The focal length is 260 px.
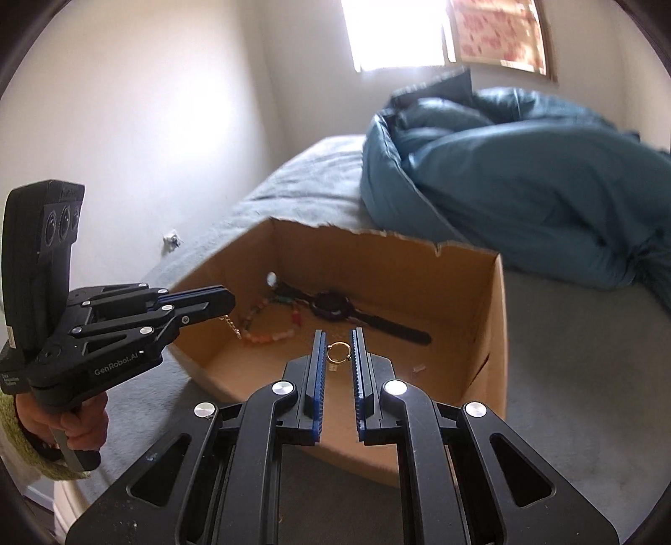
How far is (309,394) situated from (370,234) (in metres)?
0.23

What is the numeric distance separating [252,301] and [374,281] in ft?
0.56

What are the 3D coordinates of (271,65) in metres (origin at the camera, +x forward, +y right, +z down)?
(1.431, -0.550, -1.624)

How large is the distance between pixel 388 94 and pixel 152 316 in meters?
1.86

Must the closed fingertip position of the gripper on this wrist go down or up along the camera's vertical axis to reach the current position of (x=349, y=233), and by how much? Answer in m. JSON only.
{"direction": "up", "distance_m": 0.086}

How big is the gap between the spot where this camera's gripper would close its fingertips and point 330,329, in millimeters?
191

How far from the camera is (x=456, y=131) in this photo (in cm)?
46.2

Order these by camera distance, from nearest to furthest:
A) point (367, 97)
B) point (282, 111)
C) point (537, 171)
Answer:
point (537, 171)
point (367, 97)
point (282, 111)

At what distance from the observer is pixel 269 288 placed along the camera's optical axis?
0.37 metres

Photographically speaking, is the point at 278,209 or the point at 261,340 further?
the point at 278,209

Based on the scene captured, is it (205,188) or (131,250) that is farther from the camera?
(205,188)

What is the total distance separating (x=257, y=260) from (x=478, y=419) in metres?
0.33

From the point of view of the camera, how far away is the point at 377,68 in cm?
130.4

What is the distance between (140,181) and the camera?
89.3 centimetres

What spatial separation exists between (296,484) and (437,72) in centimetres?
195.5

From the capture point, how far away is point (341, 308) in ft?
1.07

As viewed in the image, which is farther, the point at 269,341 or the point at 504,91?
the point at 504,91

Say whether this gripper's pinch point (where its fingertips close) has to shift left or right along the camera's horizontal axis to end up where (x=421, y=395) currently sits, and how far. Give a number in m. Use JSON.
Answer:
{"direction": "right", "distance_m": 0.024}

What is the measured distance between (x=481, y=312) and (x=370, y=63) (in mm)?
1855

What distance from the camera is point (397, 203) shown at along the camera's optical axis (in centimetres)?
43.7

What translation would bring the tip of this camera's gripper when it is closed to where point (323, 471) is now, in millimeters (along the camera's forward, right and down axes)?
(51, -18, 138)

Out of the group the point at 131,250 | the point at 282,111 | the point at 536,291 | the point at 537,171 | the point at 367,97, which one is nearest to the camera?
the point at 537,171

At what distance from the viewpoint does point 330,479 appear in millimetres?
174

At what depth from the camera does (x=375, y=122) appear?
0.53 metres

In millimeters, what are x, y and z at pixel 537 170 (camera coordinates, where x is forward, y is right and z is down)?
(272, 284, -154)

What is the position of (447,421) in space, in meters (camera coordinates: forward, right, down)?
(0.068, 0.034, 0.047)

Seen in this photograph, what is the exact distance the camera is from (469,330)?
285 millimetres
